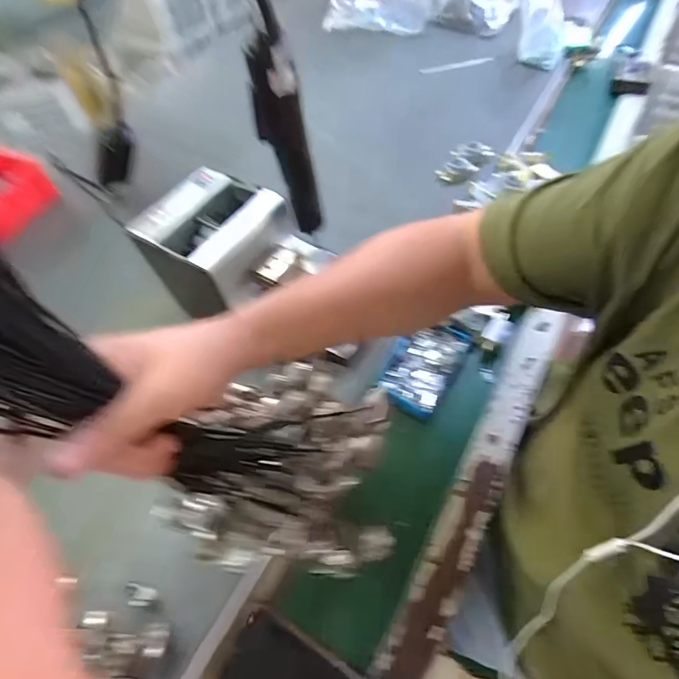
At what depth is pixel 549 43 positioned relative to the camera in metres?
0.859

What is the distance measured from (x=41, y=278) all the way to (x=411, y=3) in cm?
98.3

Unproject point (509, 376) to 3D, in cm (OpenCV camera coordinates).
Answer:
(20.1, 4.0, 50.4)

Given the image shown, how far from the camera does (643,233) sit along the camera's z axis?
0.234 m

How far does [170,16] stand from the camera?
1.618 m

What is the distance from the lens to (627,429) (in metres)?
0.262

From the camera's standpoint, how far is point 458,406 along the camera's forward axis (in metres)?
0.489

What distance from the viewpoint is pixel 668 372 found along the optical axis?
23.8 cm

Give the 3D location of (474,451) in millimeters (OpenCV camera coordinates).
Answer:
(144, 115, 466)

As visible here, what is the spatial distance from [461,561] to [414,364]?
20.3 centimetres

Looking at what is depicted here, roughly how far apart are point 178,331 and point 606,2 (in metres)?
1.594

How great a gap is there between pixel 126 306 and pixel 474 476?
68.2 centimetres

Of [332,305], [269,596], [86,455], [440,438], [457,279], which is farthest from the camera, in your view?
[440,438]

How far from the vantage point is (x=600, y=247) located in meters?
0.270

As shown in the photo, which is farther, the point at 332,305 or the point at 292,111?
the point at 292,111

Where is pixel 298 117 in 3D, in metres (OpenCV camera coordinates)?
(-0.036, -0.202, 0.371)

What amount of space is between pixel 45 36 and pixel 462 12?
855 millimetres

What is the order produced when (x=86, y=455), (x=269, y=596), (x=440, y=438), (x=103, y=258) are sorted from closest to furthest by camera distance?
1. (x=86, y=455)
2. (x=269, y=596)
3. (x=440, y=438)
4. (x=103, y=258)

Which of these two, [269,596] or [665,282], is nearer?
[665,282]

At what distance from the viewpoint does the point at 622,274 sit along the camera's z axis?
254 mm

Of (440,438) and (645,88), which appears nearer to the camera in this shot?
(440,438)

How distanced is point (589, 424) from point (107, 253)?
798 millimetres

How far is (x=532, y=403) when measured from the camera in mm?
486
